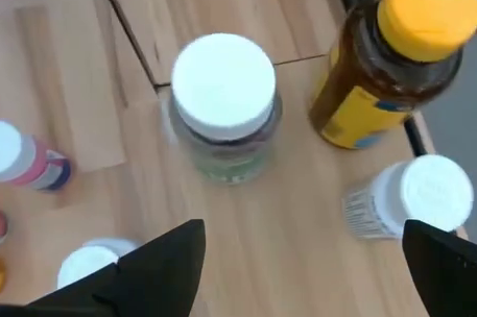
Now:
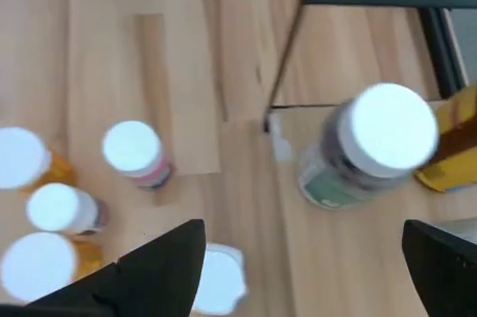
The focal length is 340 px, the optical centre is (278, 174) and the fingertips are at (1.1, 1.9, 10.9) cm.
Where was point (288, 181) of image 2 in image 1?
[183, 162]
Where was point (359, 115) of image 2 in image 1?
[177, 77]
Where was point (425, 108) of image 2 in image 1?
[261, 54]
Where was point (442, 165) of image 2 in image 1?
[336, 120]
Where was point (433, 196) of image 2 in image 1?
[346, 155]
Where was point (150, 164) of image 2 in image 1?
[15, 164]
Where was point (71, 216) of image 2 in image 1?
out of view
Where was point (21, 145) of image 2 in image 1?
out of view
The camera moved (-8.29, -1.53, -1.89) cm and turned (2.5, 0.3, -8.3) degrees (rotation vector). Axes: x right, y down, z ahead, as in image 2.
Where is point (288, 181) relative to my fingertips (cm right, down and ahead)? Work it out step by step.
Same point in image 1: (183, 162)
Lens distortion: small
Without the rotation = (183, 162) rotated by (-2.5, -0.3, 8.3) degrees = (183, 163)
Disparity in x = 183 - 288 = -105 px
Pixels from centre = 183 - 278 = -95 px
Depth = (focal length × move right - pixels from centre × move ahead) / disparity = (340 × (-8.29) - (-95) × (-1.89)) / (-105) = (-2818.6 - 179.55) / (-105) = -2998.15 / (-105) = 28.6 cm
Right of the camera = (x - centre x) × depth / focal length = (288 - 278) × 28.6 / 340 = 0.8 cm
Down from the camera = (y - centre y) × depth / focal length = (181 - 174) × 28.6 / 340 = 0.6 cm
Offset = (right, down, depth) - fingertips = (0.8, 0.6, 28.6) - (1.1, 1.9, 10.9) = (-0.3, -1.3, 17.7) cm
Would closing now pinch that exact spot? no
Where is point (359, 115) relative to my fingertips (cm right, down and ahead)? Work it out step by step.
Same point in image 1: (177, 77)
Lens distortion: small
Without the rotation = (177, 77) rotated by (-2.5, -0.3, 8.3) degrees = (190, 79)
Disparity in x = 190 - 359 = -169 px
Pixels from centre = 190 - 278 = -88 px
Depth = (focal length × move right - pixels from centre × move ahead) / disparity = (340 × (-8.29) - (-88) × (-1.89)) / (-169) = (-2818.6 - 166.32) / (-169) = -2984.92 / (-169) = 17.7 cm
Right of the camera = (x - centre x) × depth / focal length = (359 - 278) × 17.7 / 340 = 4.2 cm
Down from the camera = (y - centre y) × depth / focal length = (115 - 174) × 17.7 / 340 = -3.1 cm
Offset = (right, down, depth) - fingertips = (4.2, -3.1, 17.7) - (1.1, 1.9, 10.9) = (3.1, -5.0, 6.8) cm
Would closing now pinch that exact spot? no
